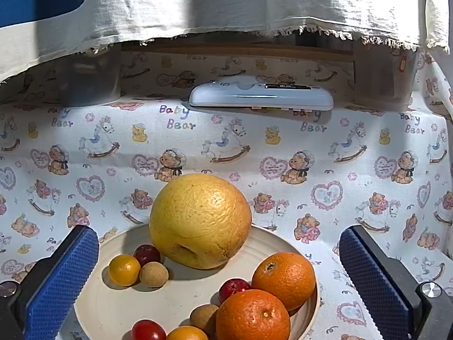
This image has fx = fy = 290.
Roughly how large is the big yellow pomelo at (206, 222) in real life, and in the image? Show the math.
Actual size ≈ 8.4 cm
Edges: (153, 203), (246, 237)
Size in the image = √((246 - 153)² + (237 - 203)²) = 99 px
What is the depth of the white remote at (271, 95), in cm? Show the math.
Actual size ≈ 13.7 cm
Edges: (191, 92), (332, 98)
Size in the image = √((332 - 191)² + (98 - 92)²) = 141 px
Distance = focal length × actual size / size in the image = 290 × 13.7 / 141 = 28.2 cm
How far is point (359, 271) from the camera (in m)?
0.087
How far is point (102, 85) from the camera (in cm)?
30.3
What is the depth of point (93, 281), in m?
0.212
